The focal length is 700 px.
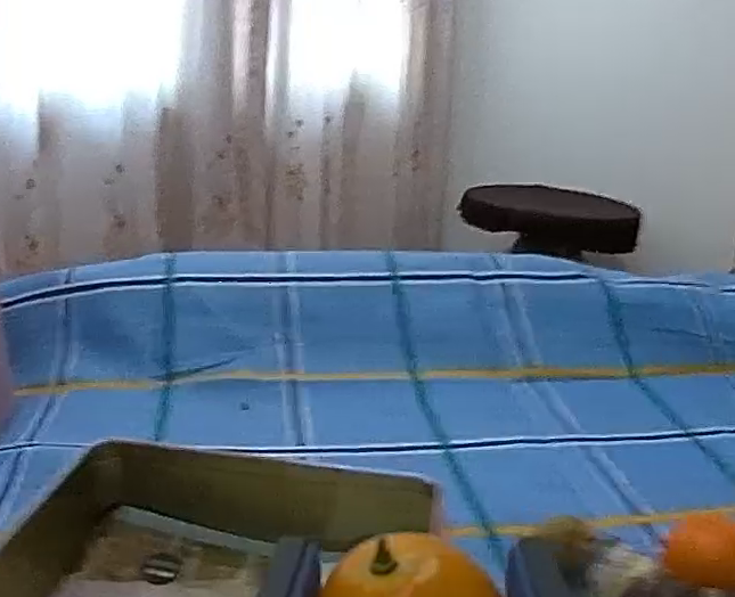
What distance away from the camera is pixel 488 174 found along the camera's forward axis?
2675 millimetres

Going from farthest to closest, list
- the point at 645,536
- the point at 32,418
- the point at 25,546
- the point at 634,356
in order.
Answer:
the point at 634,356, the point at 32,418, the point at 645,536, the point at 25,546

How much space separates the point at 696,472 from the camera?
1.135ft

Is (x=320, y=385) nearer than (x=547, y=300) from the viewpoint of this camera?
Yes

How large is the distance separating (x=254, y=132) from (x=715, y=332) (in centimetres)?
129.7

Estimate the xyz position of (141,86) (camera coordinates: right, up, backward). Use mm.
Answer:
(-448, 429, -1293)

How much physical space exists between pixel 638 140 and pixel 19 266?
216.1cm

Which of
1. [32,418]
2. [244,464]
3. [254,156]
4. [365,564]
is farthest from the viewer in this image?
[254,156]

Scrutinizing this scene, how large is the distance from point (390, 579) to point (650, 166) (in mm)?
2625

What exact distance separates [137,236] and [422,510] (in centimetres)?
118.4

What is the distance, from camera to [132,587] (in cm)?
25.0

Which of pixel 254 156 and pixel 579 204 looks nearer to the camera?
pixel 254 156

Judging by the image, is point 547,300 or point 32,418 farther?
point 547,300

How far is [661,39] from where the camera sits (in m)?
2.31

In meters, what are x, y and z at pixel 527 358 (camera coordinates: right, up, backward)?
(0.107, -0.039, -0.459)

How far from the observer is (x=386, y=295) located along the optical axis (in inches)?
18.80

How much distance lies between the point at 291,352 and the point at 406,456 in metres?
0.12

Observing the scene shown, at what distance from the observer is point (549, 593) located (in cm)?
9.3

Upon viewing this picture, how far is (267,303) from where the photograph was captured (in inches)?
18.34

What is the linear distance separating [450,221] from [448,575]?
8.583 ft

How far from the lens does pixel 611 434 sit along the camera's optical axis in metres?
0.39

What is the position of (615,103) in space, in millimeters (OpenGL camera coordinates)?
(917, 756, -2439)

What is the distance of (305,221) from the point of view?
1883 mm
